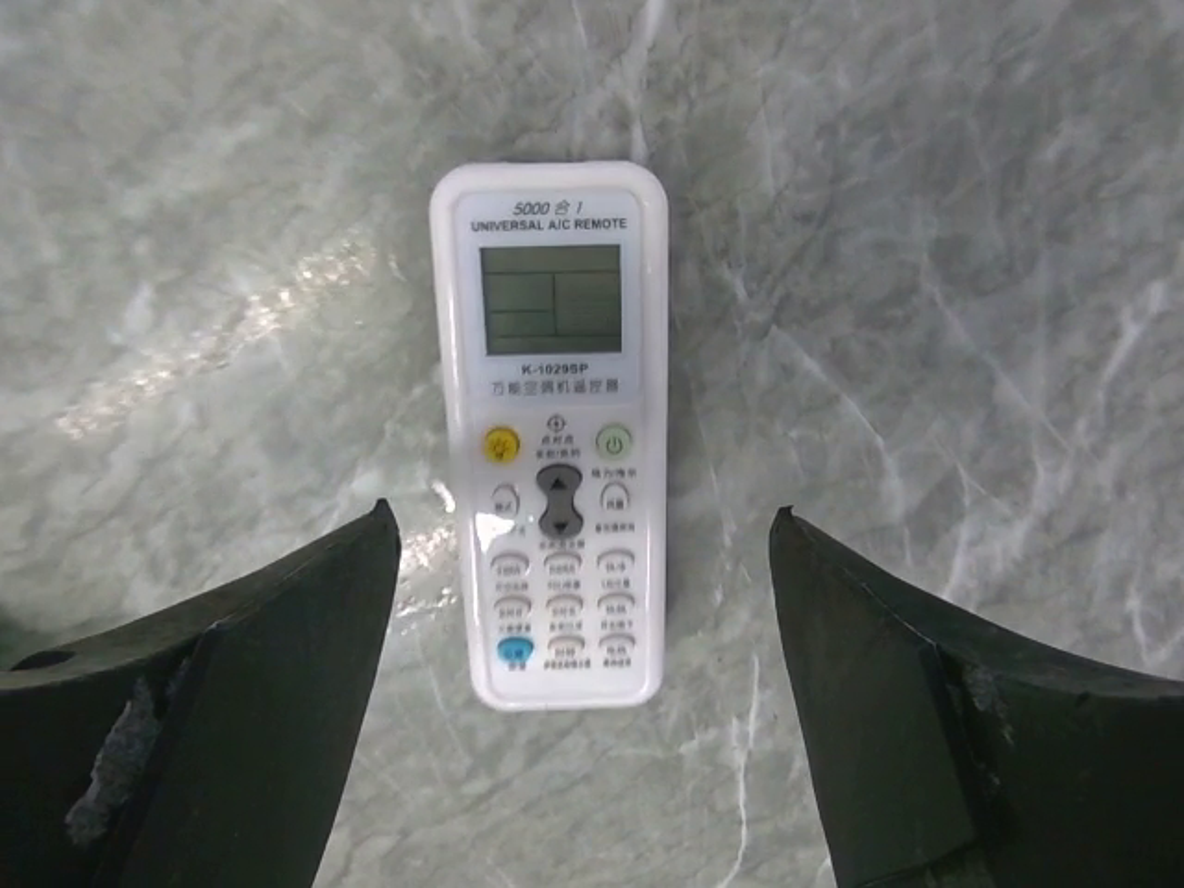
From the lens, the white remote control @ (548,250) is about 150 mm away.
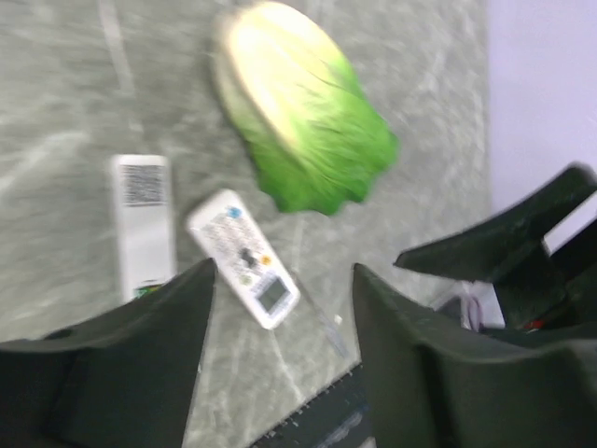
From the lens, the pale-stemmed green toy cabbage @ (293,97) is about 252 mm away.
